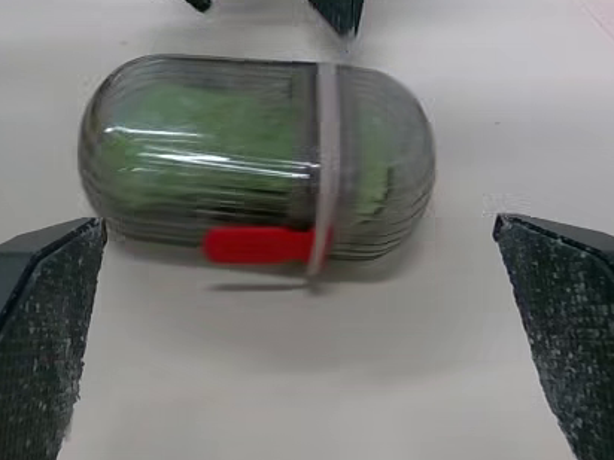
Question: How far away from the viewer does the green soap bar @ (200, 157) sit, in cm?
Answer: The green soap bar @ (200, 157) appears at a camera distance of 15.8cm.

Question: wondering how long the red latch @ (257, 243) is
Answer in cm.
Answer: The real-world length of the red latch @ (257, 243) comes to approximately 3.0cm.

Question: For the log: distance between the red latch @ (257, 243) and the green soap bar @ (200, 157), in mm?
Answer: The actual distance between the red latch @ (257, 243) and the green soap bar @ (200, 157) is close to 28mm.

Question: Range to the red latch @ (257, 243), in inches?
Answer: In camera coordinates, the red latch @ (257, 243) has a depth of 6.3in.

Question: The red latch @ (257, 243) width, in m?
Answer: The width of the red latch @ (257, 243) is 0.011m.

